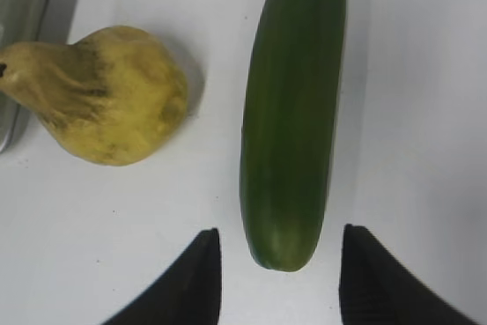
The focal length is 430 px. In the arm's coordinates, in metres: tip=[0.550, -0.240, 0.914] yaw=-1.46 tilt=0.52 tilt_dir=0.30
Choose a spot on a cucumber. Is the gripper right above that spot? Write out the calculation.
Cucumber: pixel (290, 116)
Spot straight below the gripper: (295, 234)
Error right in the image ~ -0.002 m
Error up in the image ~ 0.056 m
Image right, in the arm's axes = (cos(yaw), sin(yaw)) = (cos(-1.46), sin(-1.46)) = (0.111, -0.994)
Image up, in the arm's axes = (-sin(yaw), cos(yaw)) = (0.994, 0.111)
Move = error right * image right + error up * image up = -0.002 * (0.111, -0.994) + 0.056 * (0.994, 0.111) = (0.055, 0.008) m
Goal = tip + move = (0.550, -0.240) + (0.055, 0.008) = (0.605, -0.232) m
Length of the move = sqrt(0.055**2 + 0.008**2) = 0.056 m
Lined up (within 0.02 m)? 0.056 >= 0.02, so no
